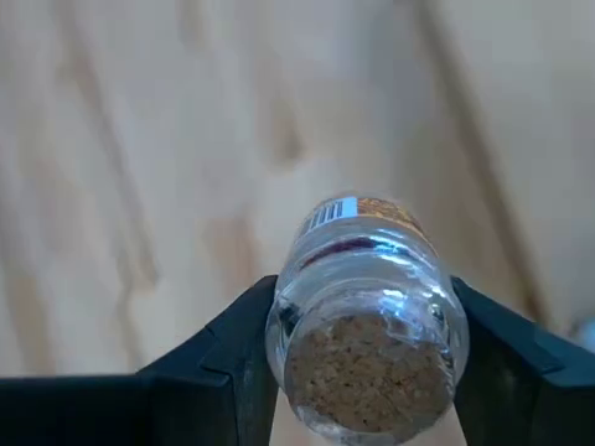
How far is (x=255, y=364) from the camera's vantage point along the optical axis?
2.86 inches

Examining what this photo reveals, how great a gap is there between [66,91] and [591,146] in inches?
13.93

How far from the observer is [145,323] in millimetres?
304

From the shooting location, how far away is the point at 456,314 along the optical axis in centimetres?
7.3

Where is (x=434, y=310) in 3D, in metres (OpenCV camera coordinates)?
(0.025, 0.016, 0.071)

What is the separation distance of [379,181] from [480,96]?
82mm

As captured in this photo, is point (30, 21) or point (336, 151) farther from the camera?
point (30, 21)

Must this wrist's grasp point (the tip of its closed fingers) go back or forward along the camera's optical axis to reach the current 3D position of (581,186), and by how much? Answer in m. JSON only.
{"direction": "forward", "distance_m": 0.098}

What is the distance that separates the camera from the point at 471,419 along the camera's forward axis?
0.078 metres

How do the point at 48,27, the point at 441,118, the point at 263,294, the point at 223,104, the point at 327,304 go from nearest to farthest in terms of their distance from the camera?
the point at 327,304, the point at 263,294, the point at 441,118, the point at 223,104, the point at 48,27

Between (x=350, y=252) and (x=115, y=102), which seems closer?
(x=350, y=252)

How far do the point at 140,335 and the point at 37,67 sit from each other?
0.218 metres

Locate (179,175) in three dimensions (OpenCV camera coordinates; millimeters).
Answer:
(-85, -35, 296)

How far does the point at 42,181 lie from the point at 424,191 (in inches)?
11.22

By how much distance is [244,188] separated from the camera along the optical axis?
28.7cm

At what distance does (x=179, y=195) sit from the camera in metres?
0.296

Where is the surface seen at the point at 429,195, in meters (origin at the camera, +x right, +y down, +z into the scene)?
(0.089, -0.019, 0.264)

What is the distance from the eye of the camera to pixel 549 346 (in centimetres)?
6.4

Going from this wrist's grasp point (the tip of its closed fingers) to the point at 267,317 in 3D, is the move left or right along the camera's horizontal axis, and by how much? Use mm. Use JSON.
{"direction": "left", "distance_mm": 23}

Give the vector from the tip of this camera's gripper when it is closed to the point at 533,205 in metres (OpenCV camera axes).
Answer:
(0.112, -0.029, 0.103)

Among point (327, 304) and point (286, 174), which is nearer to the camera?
point (327, 304)

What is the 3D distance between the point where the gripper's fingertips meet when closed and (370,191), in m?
0.170

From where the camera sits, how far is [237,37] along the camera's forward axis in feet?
0.938

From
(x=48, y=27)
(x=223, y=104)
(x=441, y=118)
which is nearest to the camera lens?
(x=441, y=118)

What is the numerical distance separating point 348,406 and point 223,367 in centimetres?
2.6

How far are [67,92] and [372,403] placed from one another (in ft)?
1.087

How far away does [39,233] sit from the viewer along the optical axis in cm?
31.8
